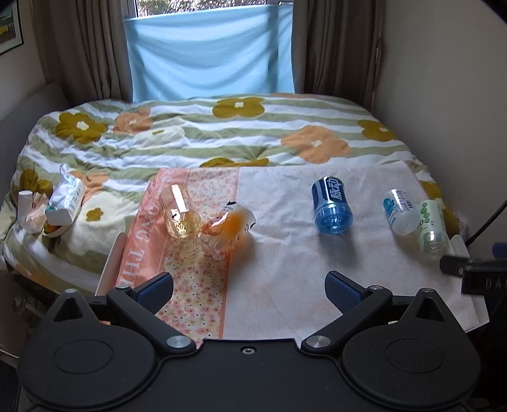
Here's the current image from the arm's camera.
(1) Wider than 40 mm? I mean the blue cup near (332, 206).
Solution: Yes.
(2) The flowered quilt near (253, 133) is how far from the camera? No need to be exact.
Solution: About 956 mm.
